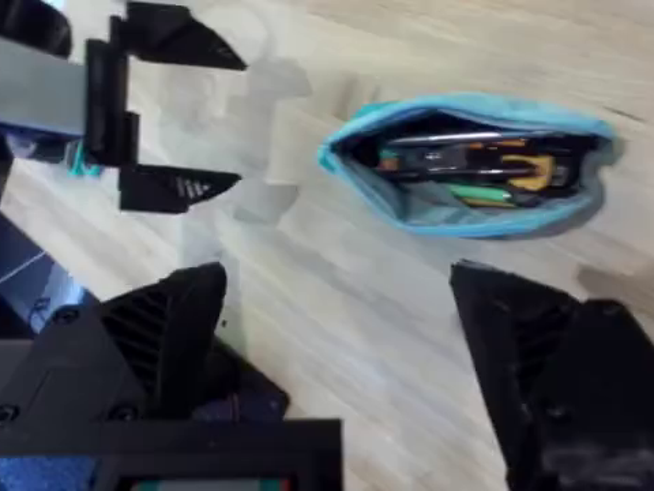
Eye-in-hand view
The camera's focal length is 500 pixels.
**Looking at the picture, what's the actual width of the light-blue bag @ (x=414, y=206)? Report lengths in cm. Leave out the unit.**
10.6

